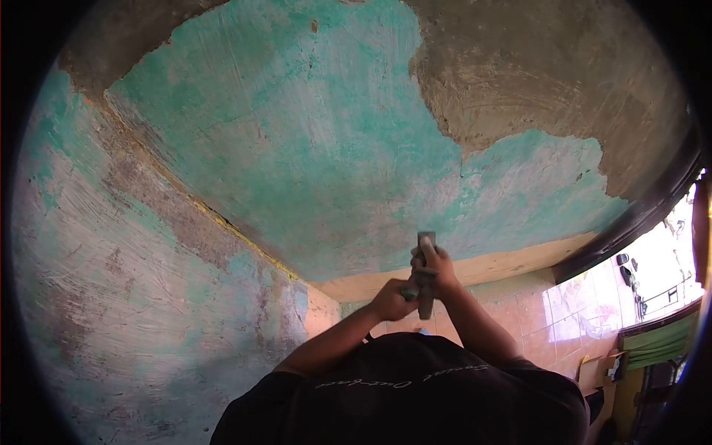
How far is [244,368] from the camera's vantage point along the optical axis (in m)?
0.390

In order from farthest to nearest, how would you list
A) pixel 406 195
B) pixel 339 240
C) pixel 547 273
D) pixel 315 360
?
1. pixel 547 273
2. pixel 339 240
3. pixel 406 195
4. pixel 315 360

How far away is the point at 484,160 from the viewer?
31.9 cm

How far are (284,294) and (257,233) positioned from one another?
0.272 meters

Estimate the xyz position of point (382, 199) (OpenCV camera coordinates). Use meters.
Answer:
(0.038, -0.057, 0.412)

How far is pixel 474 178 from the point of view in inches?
14.32

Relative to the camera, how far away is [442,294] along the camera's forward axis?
398 mm

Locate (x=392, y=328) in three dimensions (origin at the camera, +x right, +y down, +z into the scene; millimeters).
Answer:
(189, 588, 1279)

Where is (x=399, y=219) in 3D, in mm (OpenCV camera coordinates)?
(82, -23, 482)

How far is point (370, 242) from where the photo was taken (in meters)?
0.580

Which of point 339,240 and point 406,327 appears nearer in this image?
point 339,240

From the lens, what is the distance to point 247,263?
1.600 feet

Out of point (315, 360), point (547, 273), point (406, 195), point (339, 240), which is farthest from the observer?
point (547, 273)

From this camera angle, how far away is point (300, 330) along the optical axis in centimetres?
73.3

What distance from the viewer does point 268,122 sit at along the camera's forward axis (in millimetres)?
239

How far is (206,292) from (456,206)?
0.524 metres

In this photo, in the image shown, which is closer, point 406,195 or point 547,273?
point 406,195

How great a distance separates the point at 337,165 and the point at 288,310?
535 mm

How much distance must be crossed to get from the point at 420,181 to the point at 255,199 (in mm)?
290

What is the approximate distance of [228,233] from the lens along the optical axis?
42.9cm

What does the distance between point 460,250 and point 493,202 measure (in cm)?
27.7

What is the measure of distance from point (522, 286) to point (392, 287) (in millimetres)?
1315
